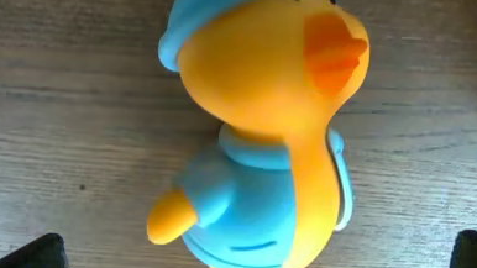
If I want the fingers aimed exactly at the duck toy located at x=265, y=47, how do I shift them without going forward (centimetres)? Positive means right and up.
0.1, 4.4
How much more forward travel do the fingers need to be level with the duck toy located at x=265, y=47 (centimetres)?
2.2
